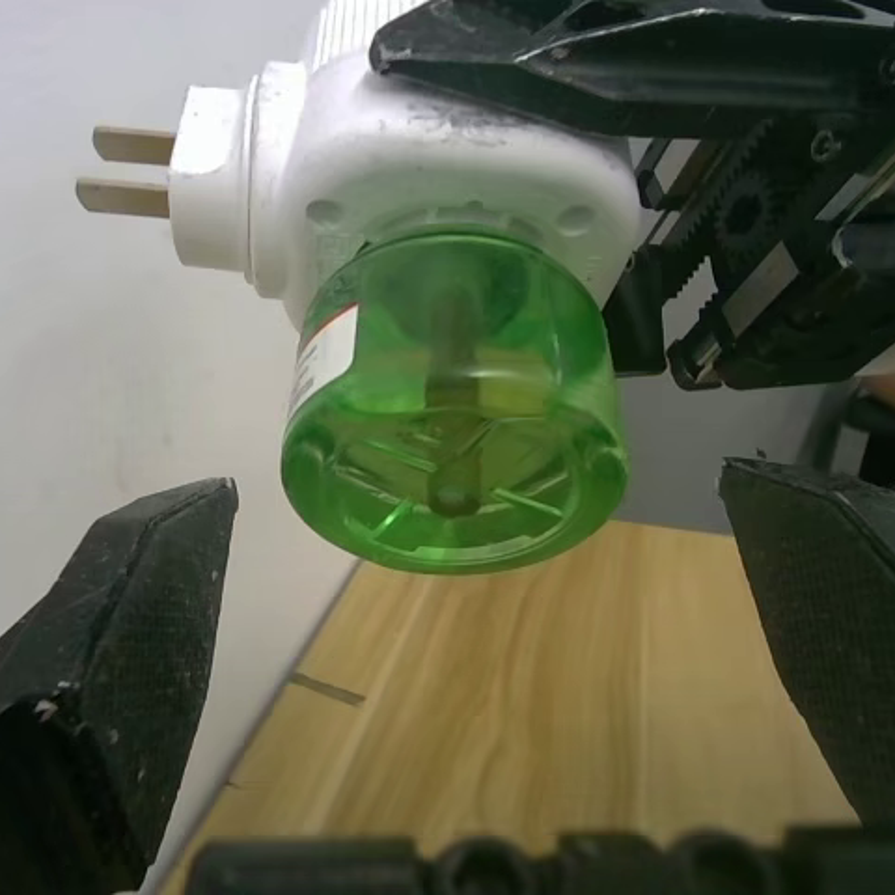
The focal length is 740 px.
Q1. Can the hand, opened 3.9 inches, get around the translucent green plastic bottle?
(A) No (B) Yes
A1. B

